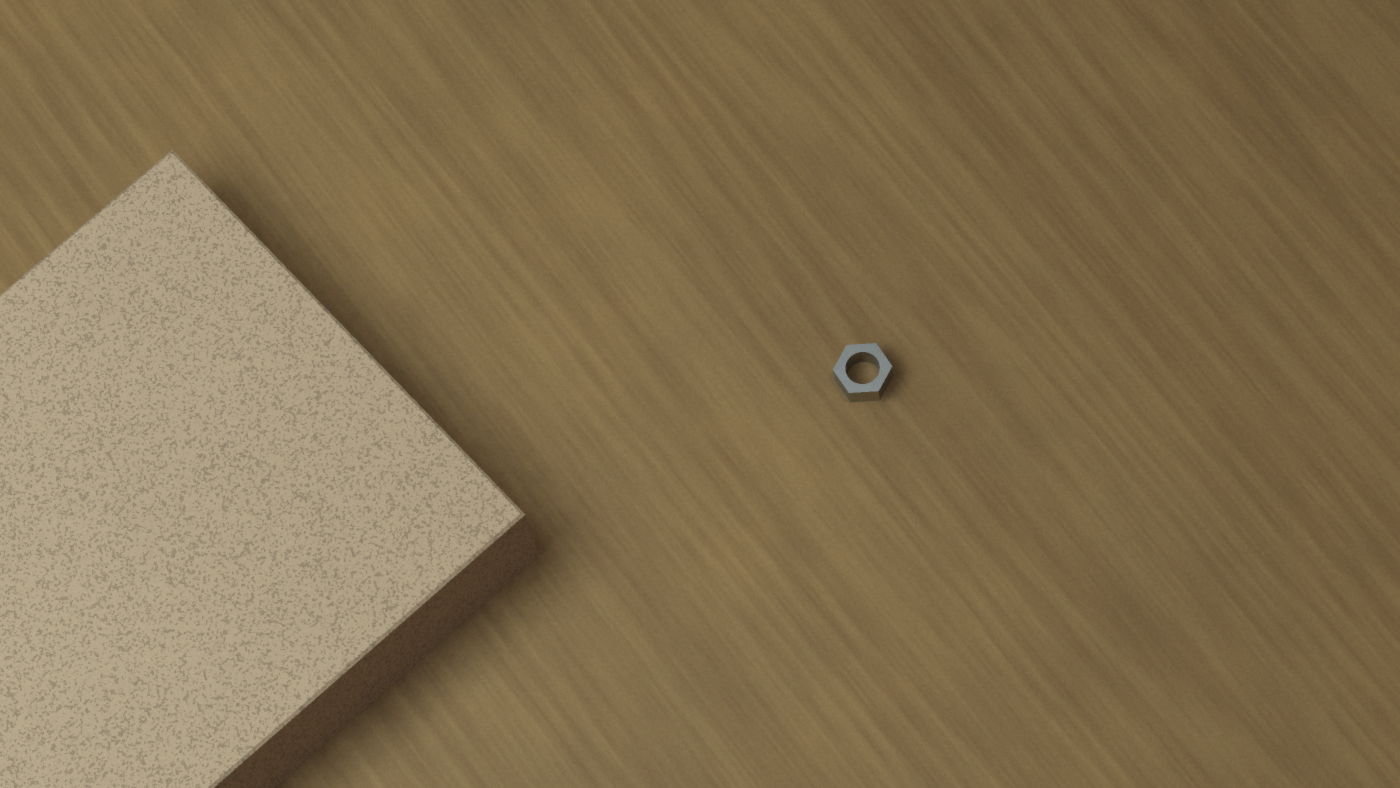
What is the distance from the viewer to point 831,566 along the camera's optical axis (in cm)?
121.7

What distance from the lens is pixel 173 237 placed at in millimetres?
1228

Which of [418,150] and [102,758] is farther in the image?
[418,150]

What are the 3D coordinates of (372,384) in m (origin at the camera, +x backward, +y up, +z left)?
(-1.210, 0.002, 0.080)

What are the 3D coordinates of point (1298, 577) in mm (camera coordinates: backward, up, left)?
(-1206, -45, -146)

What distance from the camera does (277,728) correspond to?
118.0 centimetres

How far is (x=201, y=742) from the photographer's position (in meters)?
1.180

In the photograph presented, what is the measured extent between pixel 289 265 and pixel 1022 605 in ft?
0.680

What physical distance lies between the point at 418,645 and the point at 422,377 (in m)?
0.075

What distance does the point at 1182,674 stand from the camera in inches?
47.24

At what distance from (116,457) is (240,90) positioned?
11.8cm

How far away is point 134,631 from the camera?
1192mm

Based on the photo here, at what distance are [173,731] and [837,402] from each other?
0.185 m

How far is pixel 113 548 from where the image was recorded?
1.200 metres

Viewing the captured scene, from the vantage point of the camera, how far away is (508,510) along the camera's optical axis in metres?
1.195

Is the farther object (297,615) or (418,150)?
(418,150)

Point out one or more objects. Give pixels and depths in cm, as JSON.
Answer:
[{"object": "nut", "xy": [856, 357], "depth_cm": 123.2}]
